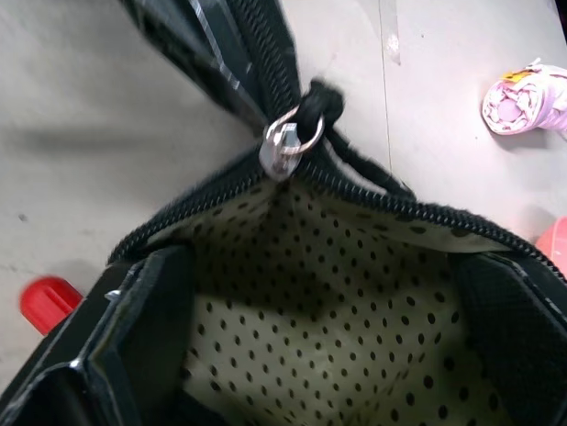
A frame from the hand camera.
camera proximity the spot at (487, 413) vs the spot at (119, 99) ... spot at (487, 413)
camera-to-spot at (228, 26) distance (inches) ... 3
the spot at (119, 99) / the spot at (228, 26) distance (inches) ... 4
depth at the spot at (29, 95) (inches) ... 6
